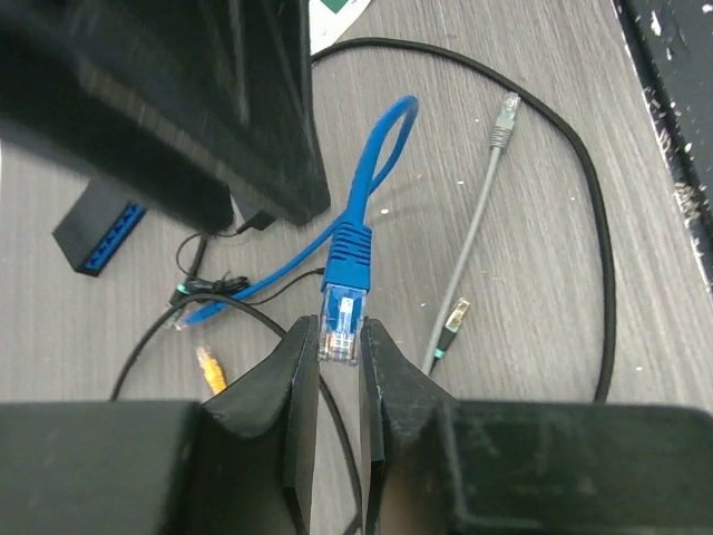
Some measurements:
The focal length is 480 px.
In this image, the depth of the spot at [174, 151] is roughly 15.0 centimetres.
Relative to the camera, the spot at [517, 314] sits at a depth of 32.9 centimetres.
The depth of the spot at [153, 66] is 9.2 centimetres.
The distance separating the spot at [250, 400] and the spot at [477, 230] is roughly 29.3 centimetres.
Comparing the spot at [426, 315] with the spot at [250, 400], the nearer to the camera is the spot at [250, 400].
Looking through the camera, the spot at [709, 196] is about 29.6 centimetres away.
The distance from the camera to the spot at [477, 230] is 35.1 centimetres.
